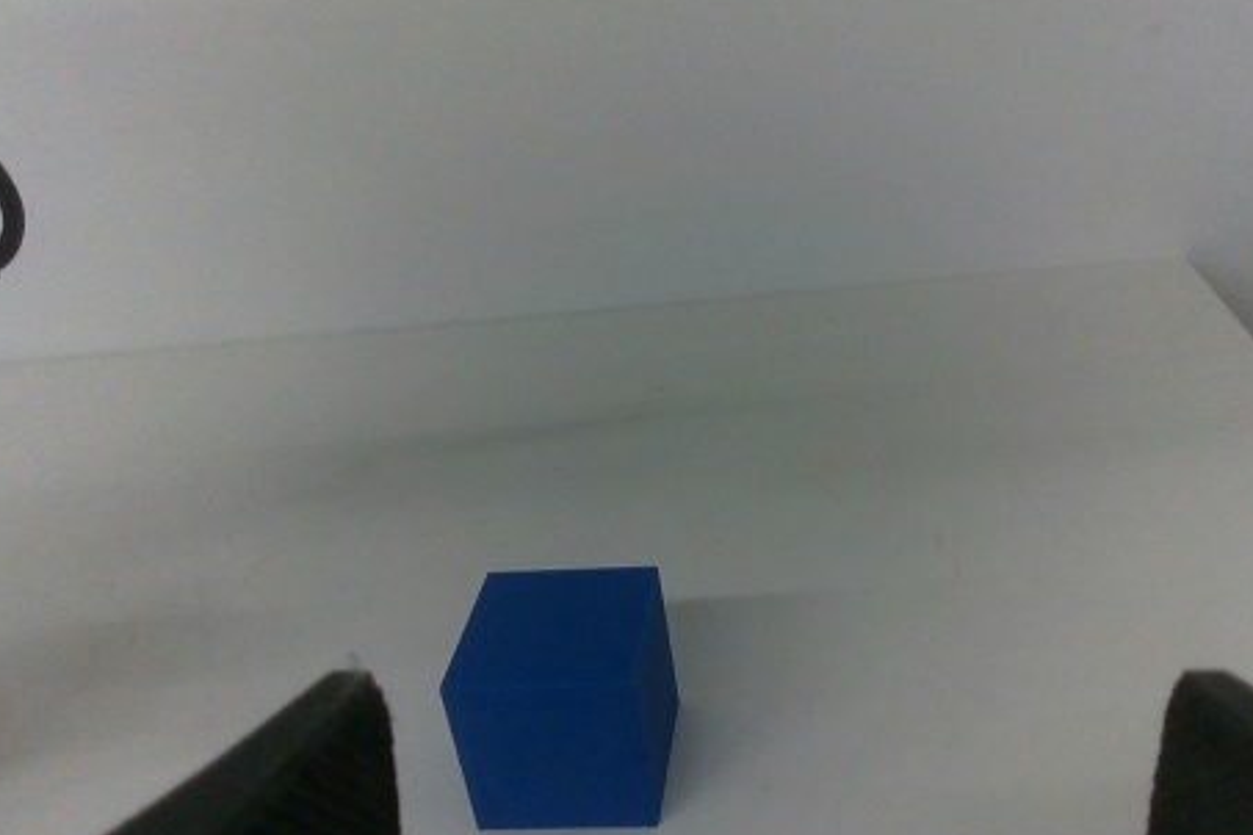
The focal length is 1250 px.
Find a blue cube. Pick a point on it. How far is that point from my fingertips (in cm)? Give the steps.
Where the fingertips would meet: at (767, 777), depth: about 11.9 cm
Blue cube: at (557, 692), depth: about 30.6 cm
Forward = object depth - fingertip depth = 30.6 - 11.9 = 18.7 cm
Right of the fingertips: about -4.0 cm
Down from the fingertips: about 3.0 cm
Total distance = sqrt(forward^2 + right^2 + down^2) = sqrt(18.7^2 + (-4.0)^2 + 3.0^2) = 19.4 cm
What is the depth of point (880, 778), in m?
0.339
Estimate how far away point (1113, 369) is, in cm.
53.4
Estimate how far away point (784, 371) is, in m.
0.565
